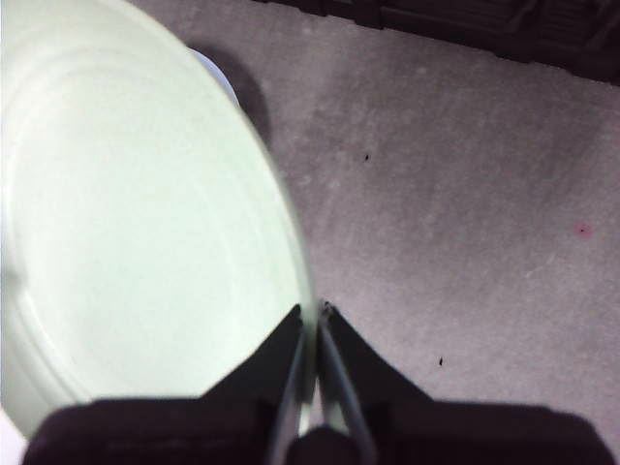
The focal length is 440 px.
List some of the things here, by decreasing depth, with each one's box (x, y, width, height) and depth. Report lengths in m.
1. white round dish: [190, 48, 49, 57], 0.402 m
2. black plastic crate: [273, 0, 347, 85], 0.285 m

